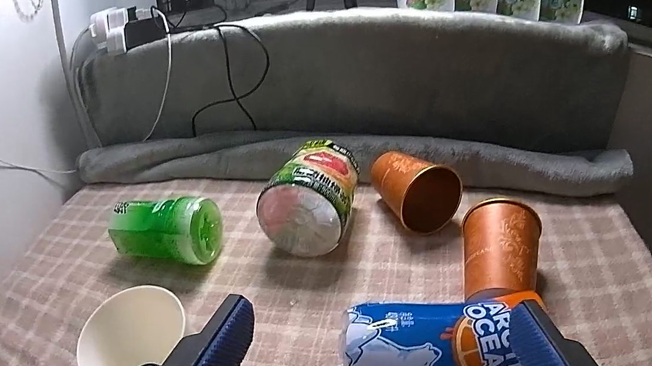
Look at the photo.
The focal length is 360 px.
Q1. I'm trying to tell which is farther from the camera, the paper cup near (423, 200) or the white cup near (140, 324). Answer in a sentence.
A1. In terms of distance to the camera, between the paper cup near (423, 200) and the white cup near (140, 324) the larger belongs to the paper cup.

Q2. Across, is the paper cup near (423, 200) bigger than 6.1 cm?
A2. yes

